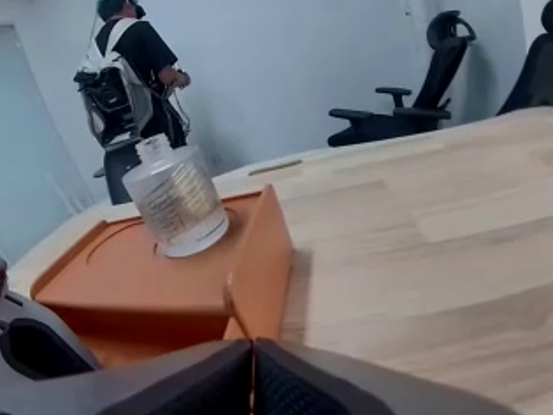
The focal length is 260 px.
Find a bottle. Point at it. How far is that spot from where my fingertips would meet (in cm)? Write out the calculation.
Where the fingertips would meet: at (235, 333), depth: about 10.7 cm
Bottle: at (171, 189), depth: about 19.1 cm
Ahead = object depth - fingertip depth = 19.1 - 10.7 = 8.4 cm
Right of the fingertips: about -5.2 cm
Down from the fingertips: about -6.7 cm
Distance = sqrt(ahead^2 + right^2 + down^2) = sqrt(8.4^2 + (-5.2)^2 + (-6.7)^2) = 11.9 cm
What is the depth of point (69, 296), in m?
0.207
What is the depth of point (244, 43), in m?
1.725
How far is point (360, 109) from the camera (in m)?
1.788
